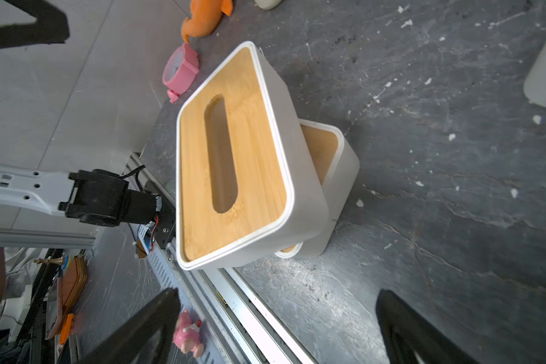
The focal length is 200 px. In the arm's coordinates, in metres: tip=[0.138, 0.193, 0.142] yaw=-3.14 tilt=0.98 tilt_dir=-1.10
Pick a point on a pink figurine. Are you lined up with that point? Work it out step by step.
Pink figurine: pixel (187, 332)
Going straight down, the gripper lands at: (358, 283)
Error right in the picture ≈ -0.220 m
Error up in the picture ≈ -0.063 m
Picture right, in the arm's axes = (cos(yaw), sin(yaw)) = (cos(-3.14), sin(-3.14)) = (-1.000, -0.002)
Picture up, in the arm's axes = (-sin(yaw), cos(yaw)) = (0.002, -1.000)
Move = error right × picture right + error up × picture up = -0.220 × (-1.000, -0.002) + (-0.063) × (0.002, -1.000) = (0.220, 0.063) m
Goal = tip + move = (0.138, 0.193) + (0.220, 0.063) = (0.358, 0.256) m
Distance to move = √(0.220² + 0.063²) = 0.229 m
Lined up (within 0.02 m)? 0.229 ≥ 0.02, so no
